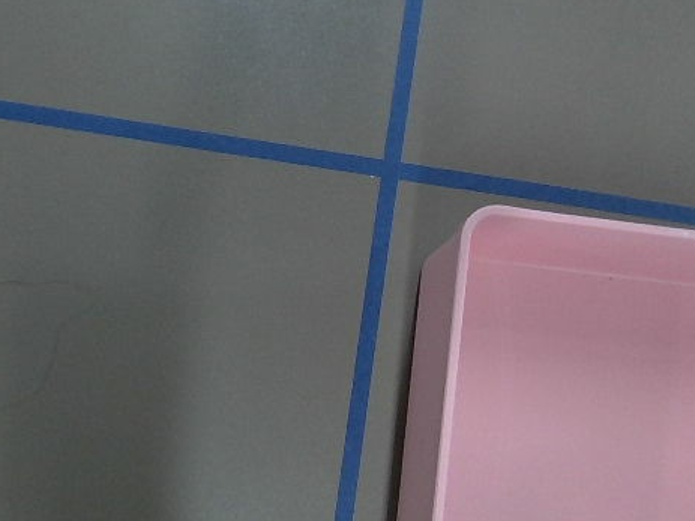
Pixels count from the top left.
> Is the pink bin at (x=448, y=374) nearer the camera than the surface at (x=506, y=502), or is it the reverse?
pink bin at (x=448, y=374)
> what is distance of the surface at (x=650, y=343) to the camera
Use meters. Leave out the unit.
0.411
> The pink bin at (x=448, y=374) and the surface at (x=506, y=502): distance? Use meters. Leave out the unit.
0.135
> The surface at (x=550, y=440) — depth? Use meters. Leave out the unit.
0.399
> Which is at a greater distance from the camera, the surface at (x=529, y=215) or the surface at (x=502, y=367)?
surface at (x=502, y=367)
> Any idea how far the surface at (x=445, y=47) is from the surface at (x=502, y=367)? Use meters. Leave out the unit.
0.186
